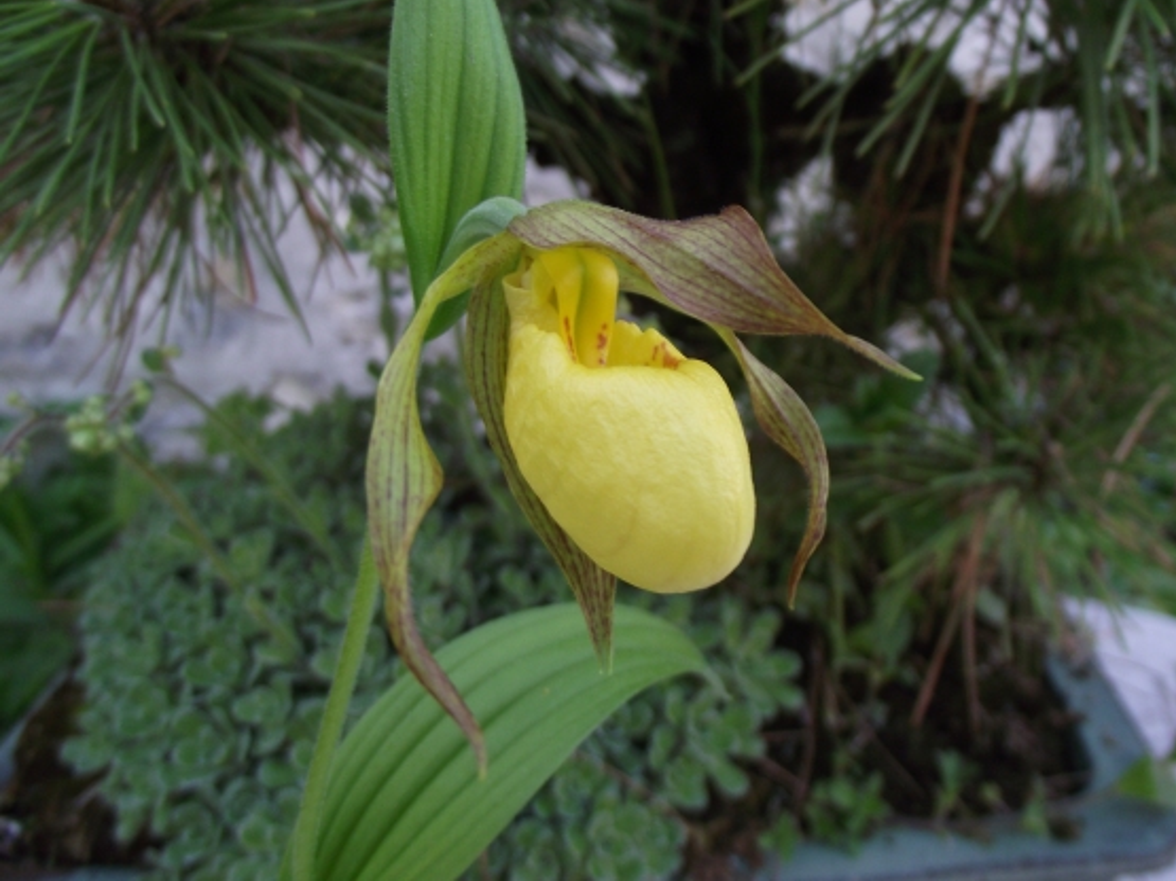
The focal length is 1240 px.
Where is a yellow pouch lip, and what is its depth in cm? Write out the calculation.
Pixel: (630, 450)
Edges: (503, 284), (732, 568)
Size in the image = √((732 − 503)² + (568 − 284)²) = 365 px
Actual size ≈ 5.0 cm
Distance = focal length × actual size / size in the image = 1240 × 5.0 / 365 = 17.0 cm
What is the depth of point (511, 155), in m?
0.191
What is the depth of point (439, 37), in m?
0.179
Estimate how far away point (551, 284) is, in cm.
19.8
